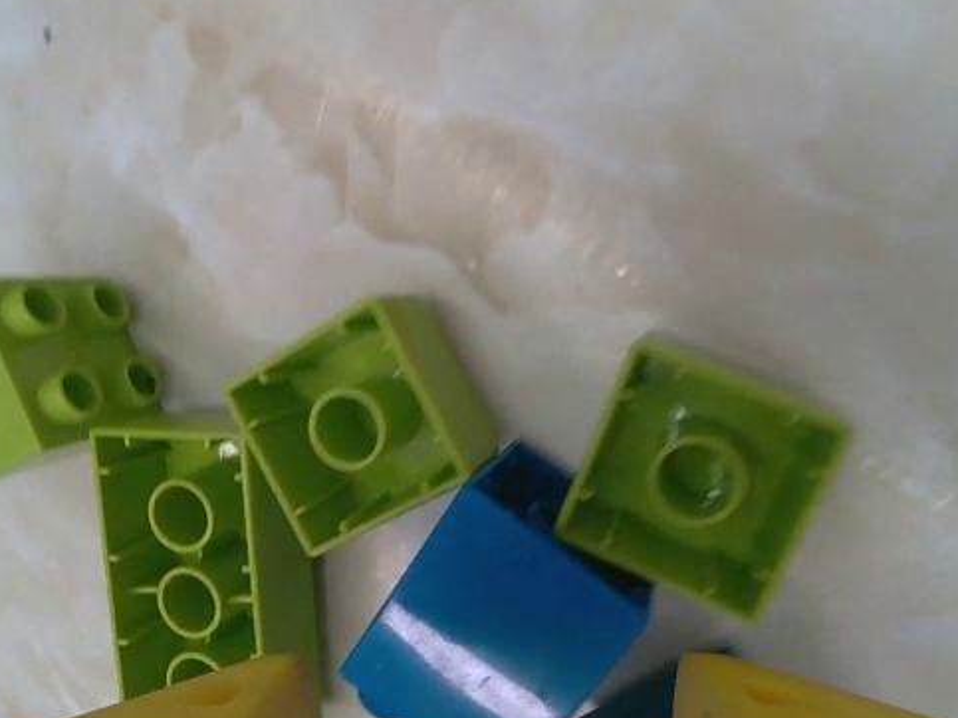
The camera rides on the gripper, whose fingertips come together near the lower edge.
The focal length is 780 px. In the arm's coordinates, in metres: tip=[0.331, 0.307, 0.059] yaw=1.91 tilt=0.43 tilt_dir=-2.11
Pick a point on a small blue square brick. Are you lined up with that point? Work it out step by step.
Small blue square brick: at (502, 627)
Where the gripper would land: (527, 633)
Gap right in the image ≈ -0.004 m
Gap up in the image ≈ 0.000 m
Image right, in the arm's axes = (cos(yaw), sin(yaw)) = (cos(1.91), sin(1.91)) = (-0.333, 0.943)
Image up, in the arm's axes = (-sin(yaw), cos(yaw)) = (-0.943, -0.333)
Move = gap right × image right + gap up × image up = -0.004 × (-0.333, 0.943) + 0.000 × (-0.943, -0.333) = (0.001, -0.004) m
New position = tip + move = (0.331, 0.307) + (0.001, -0.004) = (0.332, 0.303) m
Distance to move = √(0.001² + (-0.004)²) = 0.004 m
Lined up (within 0.02 m)? 0.004 < 0.02, so yes
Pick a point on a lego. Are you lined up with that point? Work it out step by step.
Lego: at (26, 361)
Where the gripper would land: (527, 633)
Gap right in the image ≈ -0.088 m
Gap up in the image ≈ 0.036 m
Image right, in the arm's axes = (cos(yaw), sin(yaw)) = (cos(1.91), sin(1.91)) = (-0.333, 0.943)
Image up, in the arm's axes = (-sin(yaw), cos(yaw)) = (-0.943, -0.333)
Move = gap right × image right + gap up × image up = -0.088 × (-0.333, 0.943) + 0.036 × (-0.943, -0.333) = (-0.005, -0.095) m
New position = tip + move = (0.331, 0.307) + (-0.005, -0.095) = (0.326, 0.212) m
Distance to move = √((-0.005)² + (-0.095)²) = 0.095 m
Lined up (within 0.02 m)? 0.095 ≥ 0.02, so no
